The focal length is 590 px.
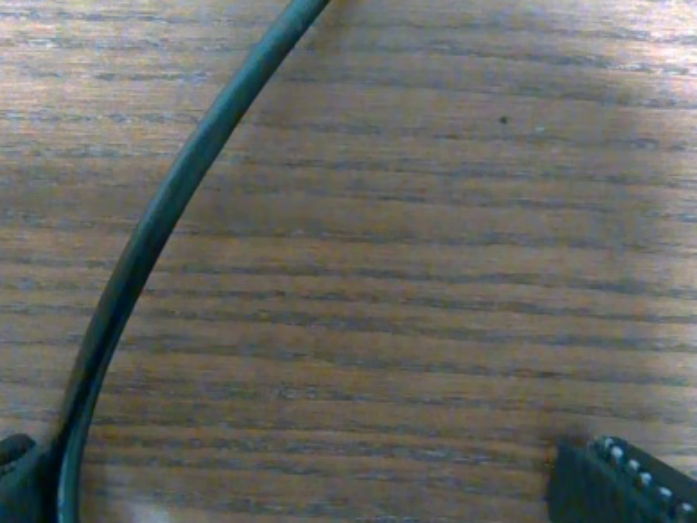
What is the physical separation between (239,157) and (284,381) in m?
0.039

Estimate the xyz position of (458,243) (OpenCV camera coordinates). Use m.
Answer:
(0.018, -0.003, 0.099)

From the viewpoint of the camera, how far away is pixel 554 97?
0.100 meters

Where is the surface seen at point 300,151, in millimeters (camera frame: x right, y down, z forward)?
(-8, -18, 98)

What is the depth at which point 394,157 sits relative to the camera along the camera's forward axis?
9.9cm

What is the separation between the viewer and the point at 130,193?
0.097 metres

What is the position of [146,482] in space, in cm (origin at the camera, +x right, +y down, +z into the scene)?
(-3.4, 3.7, 9.6)

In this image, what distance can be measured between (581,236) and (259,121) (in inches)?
2.27

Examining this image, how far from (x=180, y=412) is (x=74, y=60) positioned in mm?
63

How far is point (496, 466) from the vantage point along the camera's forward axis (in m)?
0.099

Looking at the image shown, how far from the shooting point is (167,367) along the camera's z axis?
97mm

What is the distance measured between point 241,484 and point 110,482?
0.022 metres

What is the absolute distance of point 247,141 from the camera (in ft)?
0.321

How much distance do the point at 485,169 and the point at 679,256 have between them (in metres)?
0.036

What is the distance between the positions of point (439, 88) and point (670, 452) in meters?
0.073

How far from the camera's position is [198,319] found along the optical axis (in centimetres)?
9.7

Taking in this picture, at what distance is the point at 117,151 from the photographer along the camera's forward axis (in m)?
0.097

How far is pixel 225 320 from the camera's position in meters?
0.097
